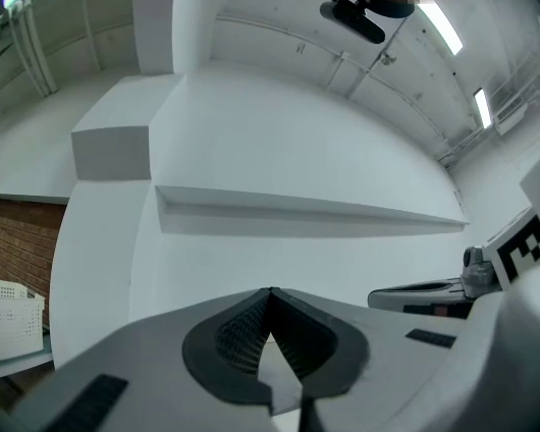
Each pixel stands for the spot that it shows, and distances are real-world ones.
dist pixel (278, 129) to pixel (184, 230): 73.9 cm.
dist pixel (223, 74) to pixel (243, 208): 120.1 cm.
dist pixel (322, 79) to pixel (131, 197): 206.9 cm.
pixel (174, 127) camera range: 61.2 cm.
